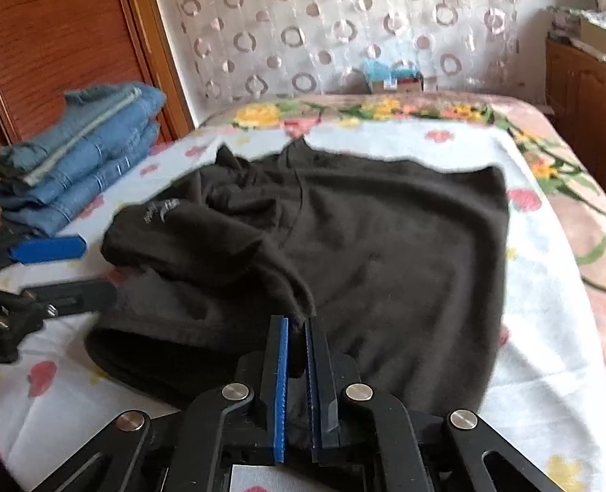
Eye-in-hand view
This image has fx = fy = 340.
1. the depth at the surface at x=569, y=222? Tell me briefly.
Close to 48.8 cm.
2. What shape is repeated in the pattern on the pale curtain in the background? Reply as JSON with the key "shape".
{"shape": "circle"}
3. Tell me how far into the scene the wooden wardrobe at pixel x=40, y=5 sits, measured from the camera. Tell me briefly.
68.0 cm or so.
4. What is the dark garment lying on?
a bed with a floral cover
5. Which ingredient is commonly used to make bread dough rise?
yeast
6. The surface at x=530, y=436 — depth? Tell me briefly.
The depth is 11.3 cm.
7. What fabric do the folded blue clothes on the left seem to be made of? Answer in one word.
Denim
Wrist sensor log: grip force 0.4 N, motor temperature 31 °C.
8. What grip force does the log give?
The grip force is 0.4 N.
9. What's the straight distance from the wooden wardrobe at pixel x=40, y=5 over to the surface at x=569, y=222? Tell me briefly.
Best guess: 152.5 cm.
